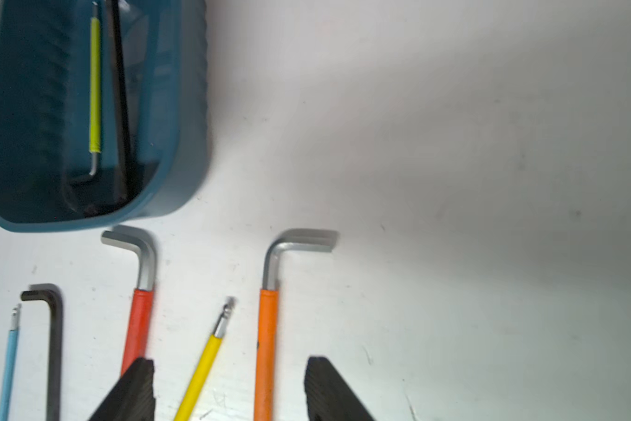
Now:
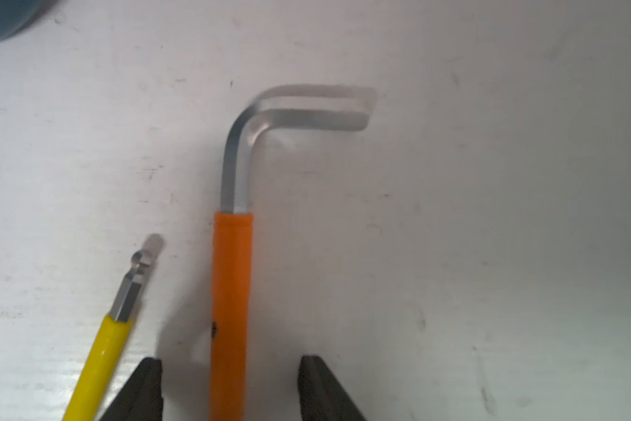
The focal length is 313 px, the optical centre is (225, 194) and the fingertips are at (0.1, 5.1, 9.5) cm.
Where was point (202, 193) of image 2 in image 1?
[256, 278]
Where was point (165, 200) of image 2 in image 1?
[239, 280]
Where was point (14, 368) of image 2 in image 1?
[171, 356]
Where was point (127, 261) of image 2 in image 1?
[221, 308]
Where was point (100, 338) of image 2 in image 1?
[207, 345]
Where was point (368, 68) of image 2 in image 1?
[335, 222]
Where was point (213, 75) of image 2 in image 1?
[262, 223]
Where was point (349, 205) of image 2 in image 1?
[327, 289]
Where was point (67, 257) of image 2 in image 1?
[196, 304]
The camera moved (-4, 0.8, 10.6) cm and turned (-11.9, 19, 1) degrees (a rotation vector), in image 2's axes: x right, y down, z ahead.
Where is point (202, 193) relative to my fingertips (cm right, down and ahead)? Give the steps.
Match in image 1: (256, 278)
Lens distortion: small
With the camera's turn undone = (256, 278) rotated by (11.9, -19, -1) degrees = (152, 212)
Parallax in x = 152 - 202 = -50 px
Pixels from centre = 152 - 225 = -73 px
Depth = (focal length * move right - pixels from centre * move ahead) / parallax = (313 * (-4) - (-73) * 10.6) / (-50) = (-1252 - (-773.8)) / (-50) = -478.2 / (-50) = 9.6 cm
Right of the camera = (x - centre x) * depth / focal length = (202 - 225) * 9.6 / 313 = -0.7 cm
Down from the camera = (y - centre y) * depth / focal length = (193 - 194) * 9.6 / 313 = 0.0 cm
Offset = (right, down, depth) - fingertips = (-0.7, 0.0, 9.6) - (0.1, 5.1, 9.5) = (-0.8, -5.1, 0.1) cm
Between the fingers? no
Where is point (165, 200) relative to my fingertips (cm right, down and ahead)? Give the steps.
Match in image 1: (239, 280)
Lens distortion: small
With the camera's turn undone = (239, 280) rotated by (11.9, -19, -1) degrees = (135, 215)
Parallax in x = 135 - 165 = -30 px
Pixels from centre = 135 - 225 = -90 px
Depth = (focal length * move right - pixels from centre * move ahead) / parallax = (313 * (-4) - (-90) * 10.6) / (-30) = (-1252 - (-954)) / (-30) = -298 / (-30) = 9.9 cm
Right of the camera = (x - centre x) * depth / focal length = (165 - 225) * 9.9 / 313 = -1.9 cm
Down from the camera = (y - centre y) * depth / focal length = (200 - 194) * 9.9 / 313 = 0.2 cm
Offset = (right, down, depth) - fingertips = (-1.9, 0.2, 9.9) - (0.1, 5.1, 9.5) = (-2.0, -4.9, 0.4) cm
Between the fingers? no
